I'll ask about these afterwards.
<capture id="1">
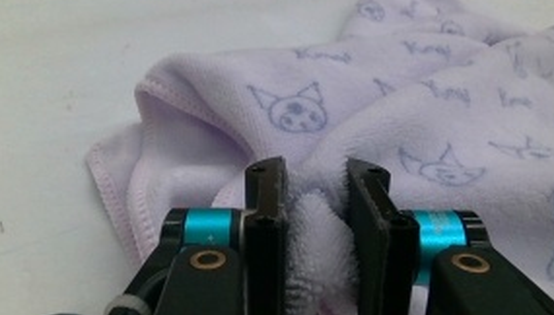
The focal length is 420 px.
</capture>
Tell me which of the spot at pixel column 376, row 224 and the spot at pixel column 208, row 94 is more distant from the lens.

The more distant is the spot at pixel column 208, row 94.

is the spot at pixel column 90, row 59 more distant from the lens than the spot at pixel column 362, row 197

Yes

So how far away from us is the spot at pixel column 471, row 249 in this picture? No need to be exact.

I'd say 3 inches.

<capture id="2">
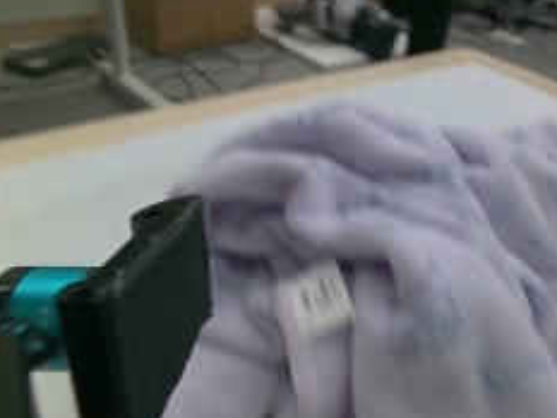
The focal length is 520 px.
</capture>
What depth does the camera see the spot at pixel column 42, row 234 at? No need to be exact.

I'd say 12 inches.

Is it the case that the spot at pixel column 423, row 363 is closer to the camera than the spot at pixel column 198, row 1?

Yes

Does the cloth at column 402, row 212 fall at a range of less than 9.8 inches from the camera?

Yes

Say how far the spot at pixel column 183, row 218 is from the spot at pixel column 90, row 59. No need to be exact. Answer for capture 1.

Approximately 7 inches.

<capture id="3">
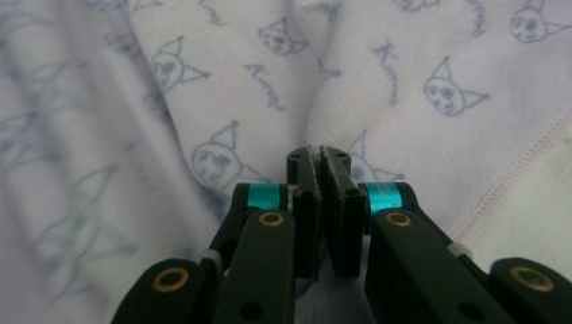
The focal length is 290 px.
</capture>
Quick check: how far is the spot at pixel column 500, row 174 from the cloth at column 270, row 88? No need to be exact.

About 4 inches, straight-line.

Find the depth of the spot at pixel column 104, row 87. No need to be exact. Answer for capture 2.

It's roughly 78 inches from the lens.

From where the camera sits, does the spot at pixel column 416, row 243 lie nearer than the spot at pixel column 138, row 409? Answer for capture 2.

No

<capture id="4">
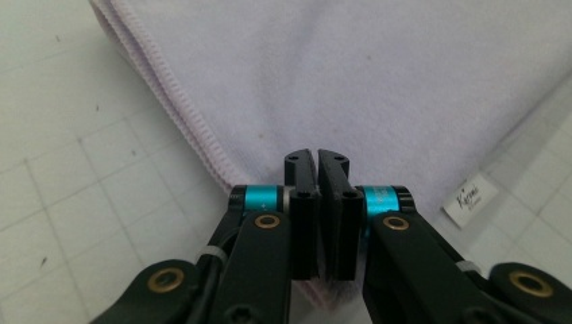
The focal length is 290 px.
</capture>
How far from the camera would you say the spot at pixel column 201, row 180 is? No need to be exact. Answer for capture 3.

Estimated at 4 inches.

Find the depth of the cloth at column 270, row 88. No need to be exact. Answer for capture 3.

Around 5 inches.

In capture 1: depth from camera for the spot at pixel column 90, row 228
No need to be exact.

6 inches.

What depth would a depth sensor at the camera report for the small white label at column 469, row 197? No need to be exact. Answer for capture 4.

Maybe 5 inches.

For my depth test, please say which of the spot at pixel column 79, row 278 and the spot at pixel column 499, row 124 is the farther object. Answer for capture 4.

The spot at pixel column 499, row 124, by depth.

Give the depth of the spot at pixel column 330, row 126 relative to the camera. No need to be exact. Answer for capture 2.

Roughly 8 inches.

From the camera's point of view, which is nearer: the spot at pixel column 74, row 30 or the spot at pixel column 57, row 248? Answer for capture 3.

The spot at pixel column 57, row 248 is nearer.

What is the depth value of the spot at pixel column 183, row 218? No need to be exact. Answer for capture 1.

That's 3 inches.

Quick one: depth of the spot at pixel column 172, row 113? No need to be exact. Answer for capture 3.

It's 5 inches away.

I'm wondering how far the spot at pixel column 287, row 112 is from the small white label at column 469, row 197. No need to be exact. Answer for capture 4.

The distance is about 3 inches.

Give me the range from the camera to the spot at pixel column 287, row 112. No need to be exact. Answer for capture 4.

That's 5 inches.

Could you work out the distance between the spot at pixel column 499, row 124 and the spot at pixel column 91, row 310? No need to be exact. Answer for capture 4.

Best guess: 7 inches.

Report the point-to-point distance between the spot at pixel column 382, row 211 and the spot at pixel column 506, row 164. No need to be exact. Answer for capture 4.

I get 4 inches.

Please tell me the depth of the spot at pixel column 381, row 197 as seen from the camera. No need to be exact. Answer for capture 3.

Around 3 inches.

